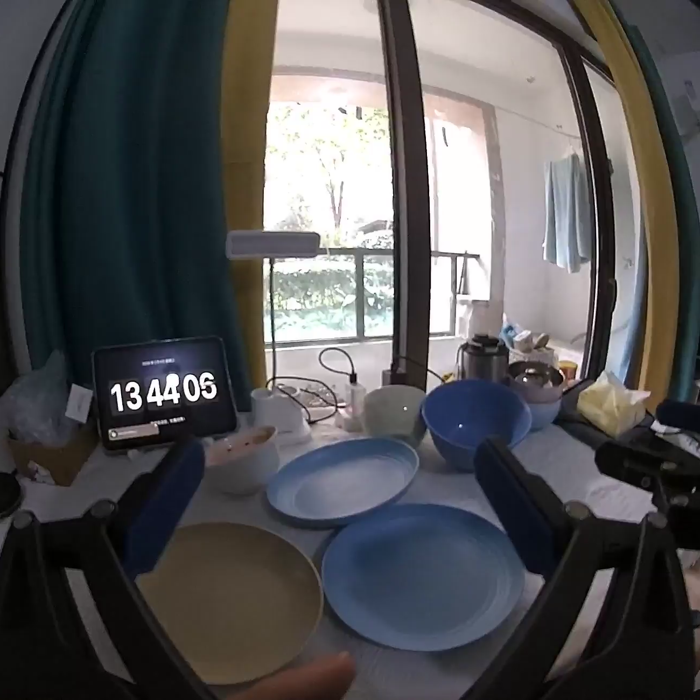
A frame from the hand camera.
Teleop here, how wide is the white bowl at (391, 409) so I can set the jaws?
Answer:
3.5 inches
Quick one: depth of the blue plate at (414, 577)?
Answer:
10.3 inches
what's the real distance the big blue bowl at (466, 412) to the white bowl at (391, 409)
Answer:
5.4 inches
